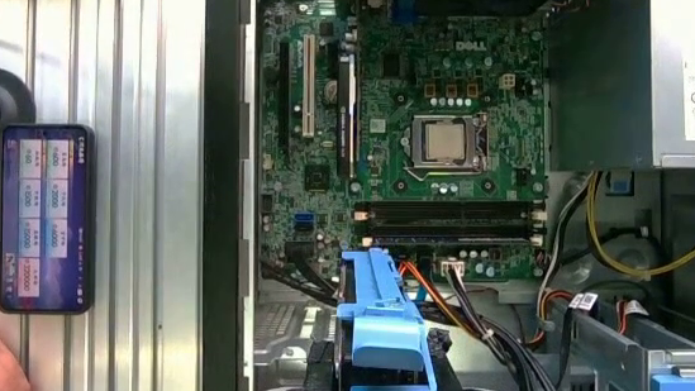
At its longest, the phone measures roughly 164mm.
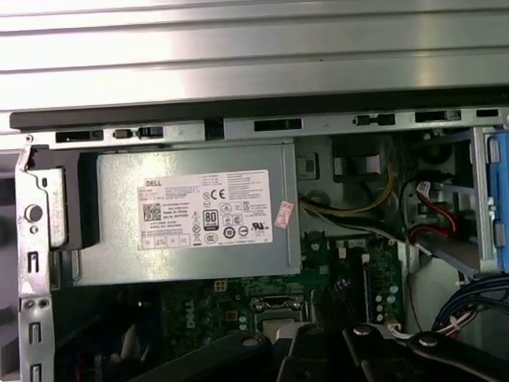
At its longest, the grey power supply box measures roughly 116mm.
